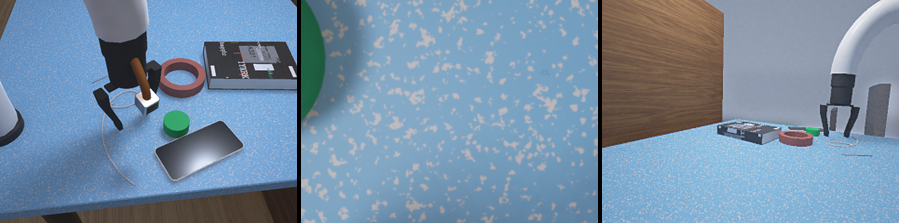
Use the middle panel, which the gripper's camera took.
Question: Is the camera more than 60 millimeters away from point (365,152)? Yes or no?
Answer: Yes.

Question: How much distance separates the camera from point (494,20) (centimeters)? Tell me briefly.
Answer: Seen from the camera, point (494,20) lies at a depth of 11 centimeters.

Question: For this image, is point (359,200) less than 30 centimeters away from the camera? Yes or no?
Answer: Yes.

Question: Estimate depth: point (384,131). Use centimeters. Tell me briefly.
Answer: Looking through the camera, point (384,131) is about 11 centimeters away.

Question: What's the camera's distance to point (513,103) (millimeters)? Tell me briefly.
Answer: Point (513,103) lies at roughly 110 millimeters from the camera.

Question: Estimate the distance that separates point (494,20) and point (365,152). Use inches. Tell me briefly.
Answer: Point (494,20) and point (365,152) are 2 inches apart.

